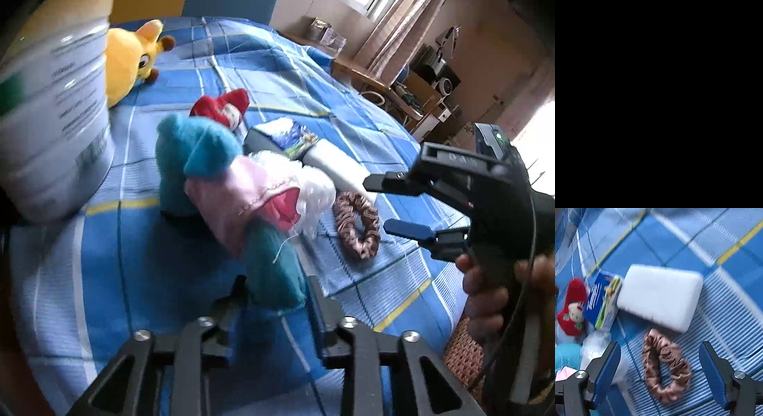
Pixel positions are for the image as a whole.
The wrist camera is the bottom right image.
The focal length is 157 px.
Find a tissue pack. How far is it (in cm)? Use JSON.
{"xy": [604, 304], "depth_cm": 19.2}
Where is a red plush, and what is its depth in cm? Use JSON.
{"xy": [573, 312], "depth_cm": 22.7}
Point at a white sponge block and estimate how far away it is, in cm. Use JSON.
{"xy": [660, 297], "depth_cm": 15.7}
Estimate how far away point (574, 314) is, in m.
0.227
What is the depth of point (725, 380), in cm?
7.4
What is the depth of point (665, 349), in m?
0.133
